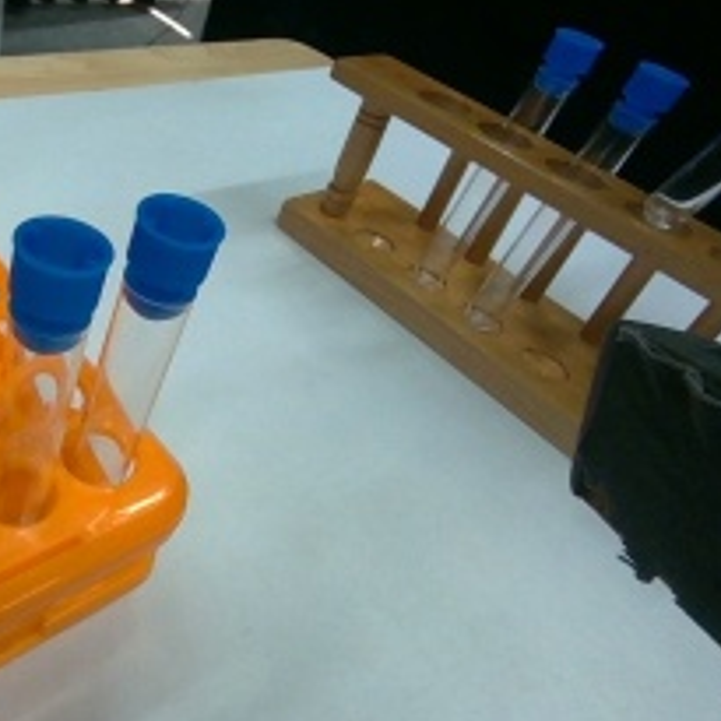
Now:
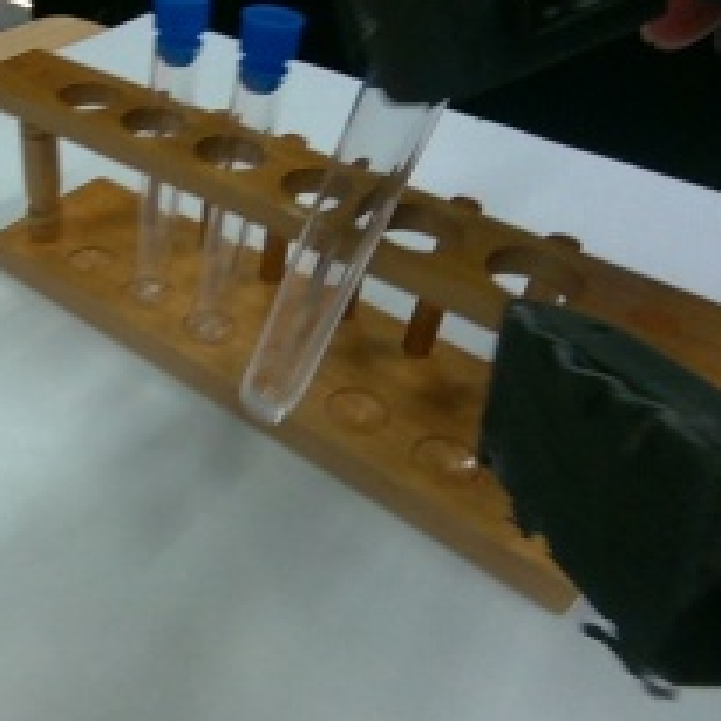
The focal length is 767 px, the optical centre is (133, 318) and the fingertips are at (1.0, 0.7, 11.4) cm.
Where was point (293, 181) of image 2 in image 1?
[628, 211]
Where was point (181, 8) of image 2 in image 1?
[579, 49]
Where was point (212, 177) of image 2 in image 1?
[570, 191]
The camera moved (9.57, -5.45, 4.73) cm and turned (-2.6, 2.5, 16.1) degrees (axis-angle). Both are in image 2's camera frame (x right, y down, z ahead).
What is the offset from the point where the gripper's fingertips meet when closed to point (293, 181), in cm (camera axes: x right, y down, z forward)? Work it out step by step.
In image 1: (628, 211)
Lens distortion: small
With the camera's turn undone = (628, 211) rotated by (2.6, -2.5, -16.1) degrees = (535, 52)
Shift in x = 535 - 293 = 242 px
Pixels from centre = 535 - 133 = 402 px
Depth = (focal length * move right - pixels from centre * move ahead) / shift = (767 * 9.57 - 402 * 4.73) / 242 = (7340.19 - 1901.46) / 242 = 5438.73 / 242 = 22.5 cm
Right of the camera = (x - centre x) * depth / focal length = (293 - 133) * 22.5 / 767 = 4.7 cm
Down from the camera = (y - centre y) * depth / focal length = (181 - 318) * 22.5 / 767 = -4.0 cm
From the fingertips = (right, down, depth) - fingertips = (4.7, -4.0, 22.5) - (1.0, 0.7, 11.4) = (3.7, -4.7, 11.1) cm
Is that point where the fingertips would close? no
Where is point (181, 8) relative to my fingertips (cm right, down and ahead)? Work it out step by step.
In image 1: (579, 49)
Lens distortion: small
With the camera's turn undone = (579, 49) rotated by (2.6, -2.5, -16.1) degrees = (448, -93)
Shift in x = 448 - 181 = 267 px
Pixels from centre = 448 - 133 = 315 px
Depth = (focal length * move right - pixels from centre * move ahead) / shift = (767 * 9.57 - 315 * 4.73) / 267 = (7340.19 - 1489.95) / 267 = 5850.24 / 267 = 21.9 cm
Right of the camera = (x - centre x) * depth / focal length = (181 - 133) * 21.9 / 767 = 1.4 cm
Down from the camera = (y - centre y) * depth / focal length = (8 - 318) * 21.9 / 767 = -8.9 cm
From the fingertips = (right, down, depth) - fingertips = (1.4, -8.9, 21.9) - (1.0, 0.7, 11.4) = (0.4, -9.6, 10.5) cm
Is that point where the fingertips would close? no
